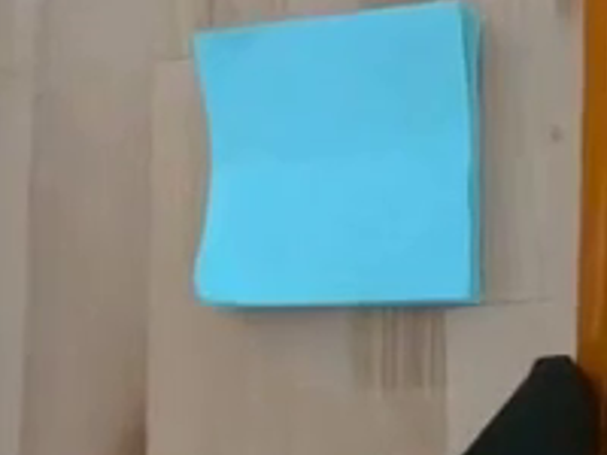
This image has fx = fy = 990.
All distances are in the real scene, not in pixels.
The segment joining pixel (x=77, y=323) and pixel (x=213, y=283) has a length of 63 millimeters.
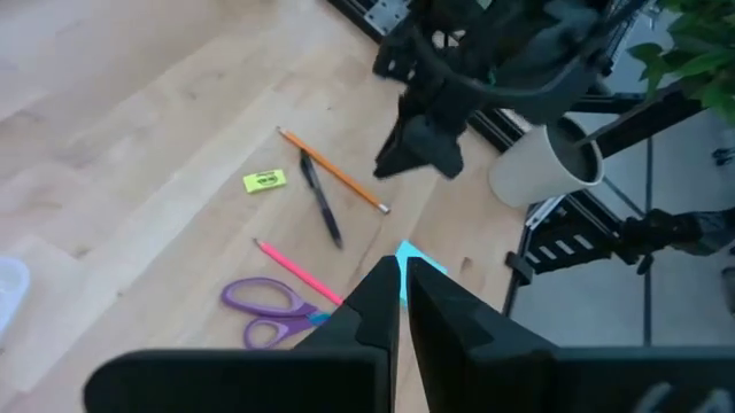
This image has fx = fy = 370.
The segment joining pixel (x=658, y=303) and pixel (x=363, y=160) has a length of 2748 millimeters.
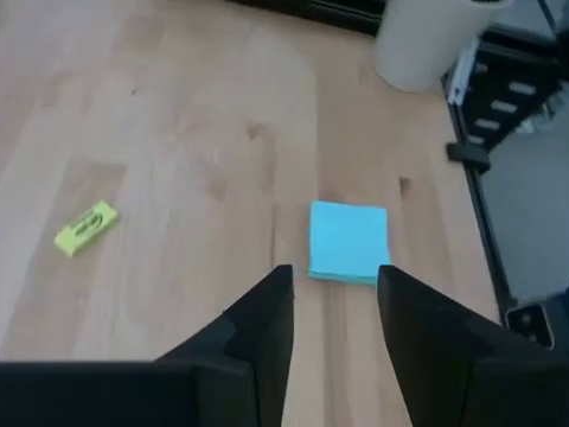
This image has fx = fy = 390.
The segment joining pixel (x=95, y=53) and pixel (x=198, y=153) has a length of 167 millimeters.
